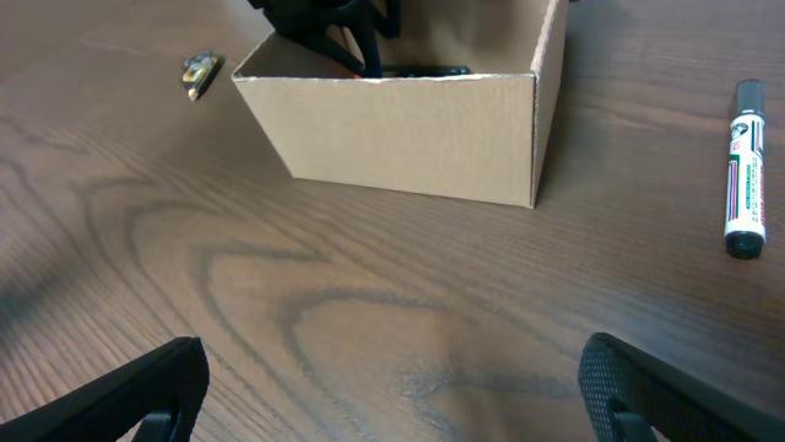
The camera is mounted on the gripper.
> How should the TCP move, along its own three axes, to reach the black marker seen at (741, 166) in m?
right: 0.198 metres, up: 0.006 metres, forward: 0.144 metres
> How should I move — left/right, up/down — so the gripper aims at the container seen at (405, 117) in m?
right: 0.009 metres, up: 0.029 metres
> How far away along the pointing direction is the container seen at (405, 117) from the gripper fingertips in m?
0.164 metres
